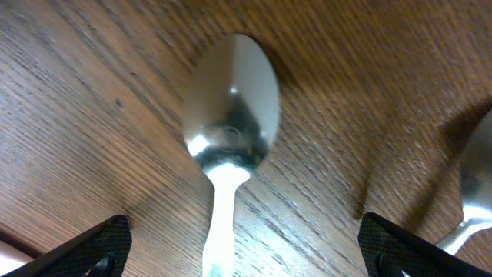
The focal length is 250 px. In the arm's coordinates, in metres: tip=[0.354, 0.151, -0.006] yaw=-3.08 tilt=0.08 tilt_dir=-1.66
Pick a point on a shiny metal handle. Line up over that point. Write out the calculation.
Shiny metal handle: pixel (217, 260)
Spot straight below the gripper: (244, 219)
Gap right in the image ≈ -0.011 m
Gap up in the image ≈ -0.019 m
Image right, in the arm's axes = (cos(yaw), sin(yaw)) = (cos(-3.08), sin(-3.08)) = (-0.998, -0.062)
Image up, in the arm's axes = (-sin(yaw), cos(yaw)) = (0.062, -0.998)
Move = gap right · image right + gap up · image up = -0.011 · (-0.998, -0.062) + (-0.019) · (0.062, -0.998) = (0.010, 0.020) m
New position = tip + move = (0.354, 0.151) + (0.010, 0.020) = (0.364, 0.171) m
Distance to move = √(0.010² + 0.020²) = 0.022 m
Lined up before the move (within 0.02 m)? 0.022 ≥ 0.02, so no
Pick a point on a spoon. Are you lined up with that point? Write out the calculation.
Spoon: pixel (231, 103)
Spot straight below the gripper: (244, 219)
Gap right in the image ≈ -0.005 m
Gap up in the image ≈ 0.047 m
Image right, in the arm's axes = (cos(yaw), sin(yaw)) = (cos(-3.08), sin(-3.08)) = (-0.998, -0.062)
Image up, in the arm's axes = (-sin(yaw), cos(yaw)) = (0.062, -0.998)
Move = gap right · image right + gap up · image up = -0.005 · (-0.998, -0.062) + 0.047 · (0.062, -0.998) = (0.008, -0.047) m
New position = tip + move = (0.354, 0.151) + (0.008, -0.047) = (0.362, 0.104) m
Distance to move = √(0.008² + (-0.047)²) = 0.048 m
Lined up (within 0.02 m)? 0.048 ≥ 0.02, so no
